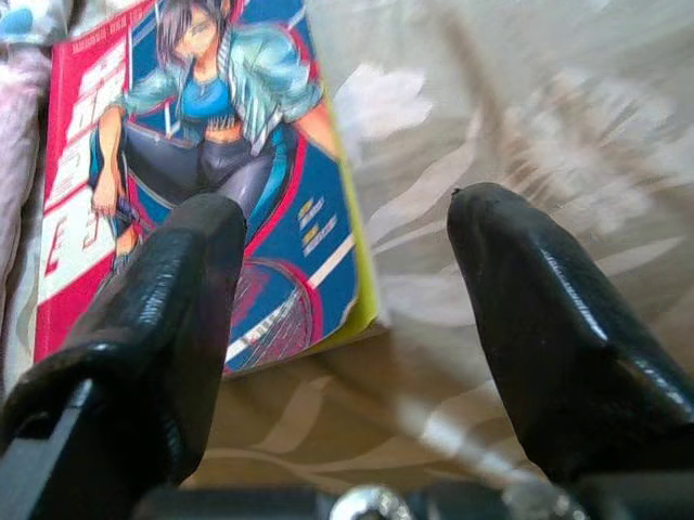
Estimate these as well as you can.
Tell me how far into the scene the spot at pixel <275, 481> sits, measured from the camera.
0.158 metres.
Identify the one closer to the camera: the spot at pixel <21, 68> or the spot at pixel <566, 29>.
The spot at pixel <566, 29>, it seems.
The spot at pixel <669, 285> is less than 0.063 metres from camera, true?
no
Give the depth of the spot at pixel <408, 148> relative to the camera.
Maybe 0.162 metres.
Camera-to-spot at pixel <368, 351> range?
It's 0.143 metres away.
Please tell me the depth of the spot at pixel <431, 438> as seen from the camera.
Looks like 0.141 metres.
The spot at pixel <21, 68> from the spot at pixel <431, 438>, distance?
Around 0.267 metres.
